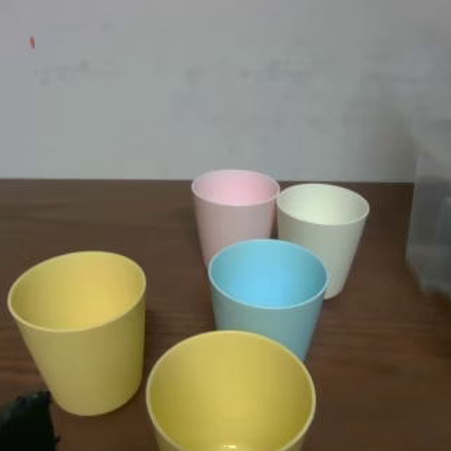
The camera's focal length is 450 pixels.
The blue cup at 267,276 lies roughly 228 millimeters from the fingertips.
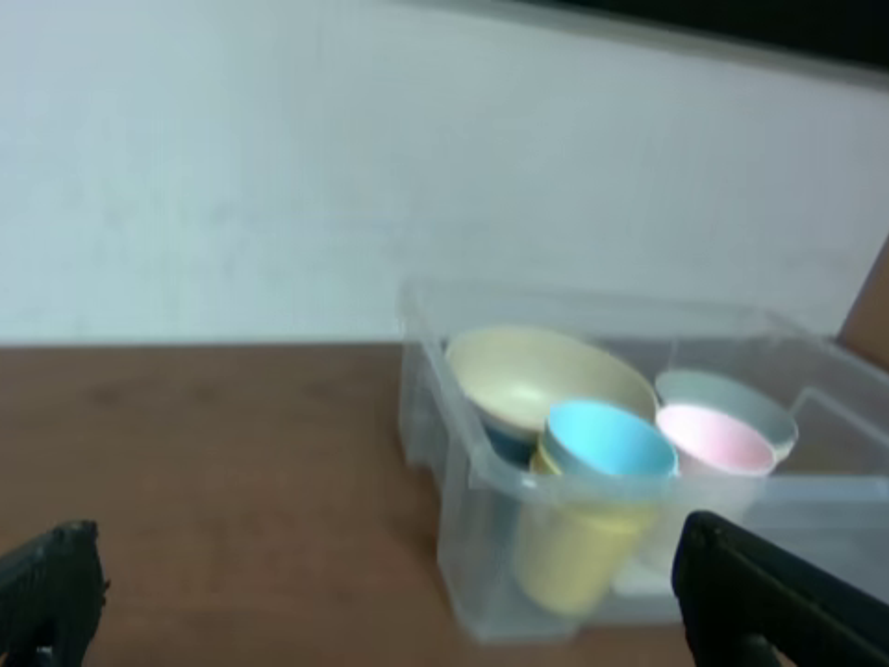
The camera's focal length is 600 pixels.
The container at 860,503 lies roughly 362 millimeters from the fingertips.
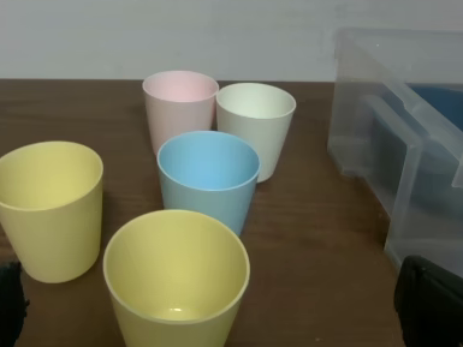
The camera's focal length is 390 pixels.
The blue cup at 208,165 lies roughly 228 millimeters from the fingertips.
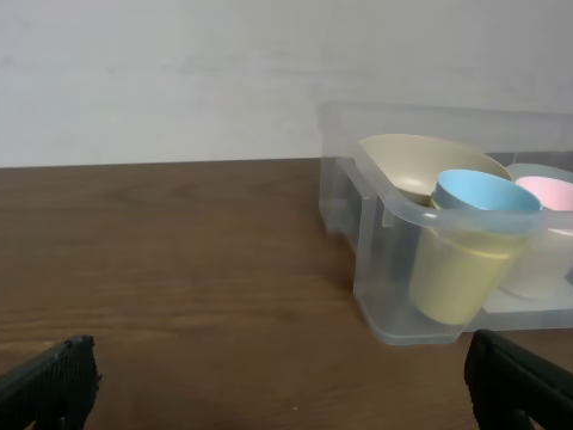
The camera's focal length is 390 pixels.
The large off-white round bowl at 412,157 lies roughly 427 millimeters from the fingertips.
